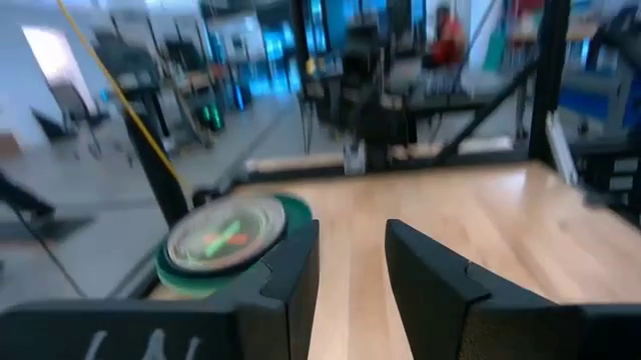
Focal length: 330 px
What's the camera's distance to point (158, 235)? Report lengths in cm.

258.7 cm.

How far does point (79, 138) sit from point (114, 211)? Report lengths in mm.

2688 mm.

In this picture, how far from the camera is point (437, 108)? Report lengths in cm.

116.4 cm.

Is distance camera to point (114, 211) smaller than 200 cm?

No.

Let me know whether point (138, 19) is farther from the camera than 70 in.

Yes.

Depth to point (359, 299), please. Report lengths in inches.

17.2 in.

